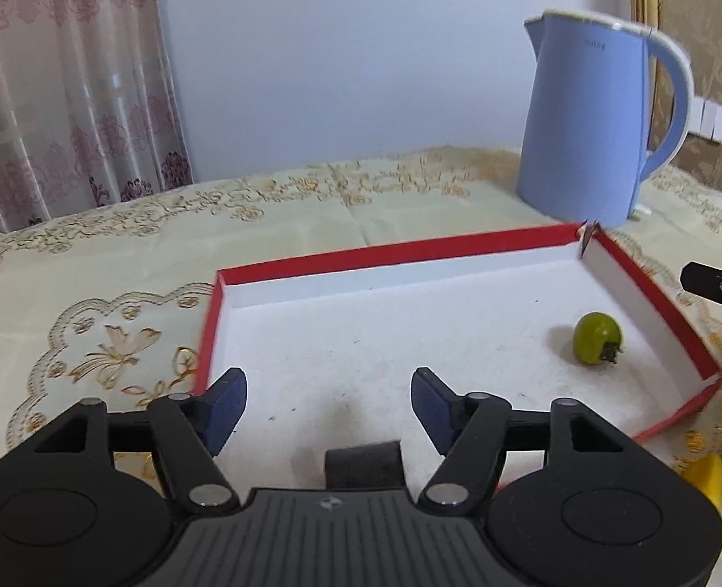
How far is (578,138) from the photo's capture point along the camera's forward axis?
35.9cm

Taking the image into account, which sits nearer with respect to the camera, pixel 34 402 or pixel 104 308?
pixel 34 402

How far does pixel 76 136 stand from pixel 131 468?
3.153ft

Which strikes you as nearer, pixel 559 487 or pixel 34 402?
pixel 559 487

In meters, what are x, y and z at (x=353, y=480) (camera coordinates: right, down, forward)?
(-0.002, 0.079, 0.158)

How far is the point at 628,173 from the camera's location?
0.369 meters

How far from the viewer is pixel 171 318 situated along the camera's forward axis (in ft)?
0.964

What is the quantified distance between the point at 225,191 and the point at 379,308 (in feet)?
0.972

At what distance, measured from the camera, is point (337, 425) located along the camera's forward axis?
0.218m

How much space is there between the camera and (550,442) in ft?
0.250

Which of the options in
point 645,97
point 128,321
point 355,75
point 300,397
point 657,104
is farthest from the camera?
point 355,75

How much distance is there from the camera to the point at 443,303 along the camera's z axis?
29.7 cm

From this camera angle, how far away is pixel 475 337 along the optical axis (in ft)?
0.884

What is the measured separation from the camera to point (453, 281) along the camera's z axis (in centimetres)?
31.6

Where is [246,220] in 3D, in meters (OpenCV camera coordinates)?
(-0.122, -0.077, 0.415)

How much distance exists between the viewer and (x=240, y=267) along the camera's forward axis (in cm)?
28.8

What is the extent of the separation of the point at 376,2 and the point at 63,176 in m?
0.861

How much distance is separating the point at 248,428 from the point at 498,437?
17.0 centimetres

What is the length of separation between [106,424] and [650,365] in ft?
1.024

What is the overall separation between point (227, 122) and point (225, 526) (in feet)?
3.994

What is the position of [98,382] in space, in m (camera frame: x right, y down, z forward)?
(-0.184, 0.065, 0.238)

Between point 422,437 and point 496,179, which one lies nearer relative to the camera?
point 422,437

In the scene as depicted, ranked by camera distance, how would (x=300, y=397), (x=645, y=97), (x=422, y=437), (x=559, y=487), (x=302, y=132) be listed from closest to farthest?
(x=559, y=487) < (x=422, y=437) < (x=300, y=397) < (x=645, y=97) < (x=302, y=132)
